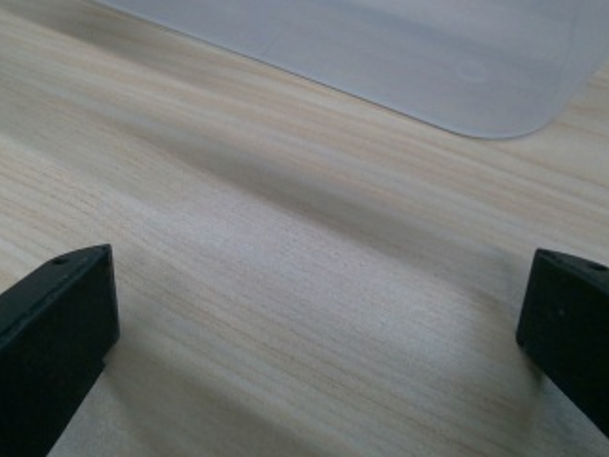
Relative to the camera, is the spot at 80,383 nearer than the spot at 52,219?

yes

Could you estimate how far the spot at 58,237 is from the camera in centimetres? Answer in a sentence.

It's about 10.6cm away.

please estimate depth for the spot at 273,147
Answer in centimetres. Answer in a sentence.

The camera is 12.3cm from the spot at 273,147.

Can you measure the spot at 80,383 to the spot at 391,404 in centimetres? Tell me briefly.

Approximately 6.4cm.

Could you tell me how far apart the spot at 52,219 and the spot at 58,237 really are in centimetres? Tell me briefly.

Around 0.6cm, point to point.

